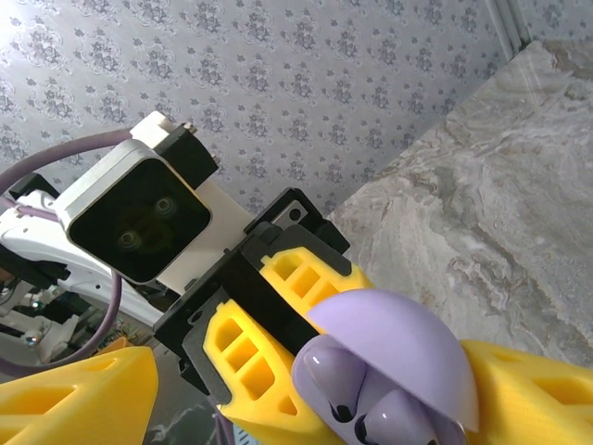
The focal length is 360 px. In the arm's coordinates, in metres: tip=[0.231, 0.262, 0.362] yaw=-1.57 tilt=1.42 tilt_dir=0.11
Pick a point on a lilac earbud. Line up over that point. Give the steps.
Lilac earbud: pixel (398, 421)
Going straight down, the gripper lands at: (309, 366)
Gap right in the picture ≈ 0.019 m
Gap up in the picture ≈ -0.017 m
Picture right, in the arm's axes = (cos(yaw), sin(yaw)) = (cos(-1.57), sin(-1.57)) = (0.001, -1.000)
Picture up, in the arm's axes = (-sin(yaw), cos(yaw)) = (1.000, 0.001)
Move = gap right × picture right + gap up × picture up = 0.019 × (0.001, -1.000) + (-0.017) × (1.000, 0.001) = (-0.017, -0.019) m
Goal = tip + move = (0.231, 0.262) + (-0.017, -0.019) = (0.214, 0.243) m
Length of the move = √((-0.017)² + (-0.019)²) = 0.025 m
Lined up before moving (within 0.02 m)? 0.025 ≥ 0.02, so no
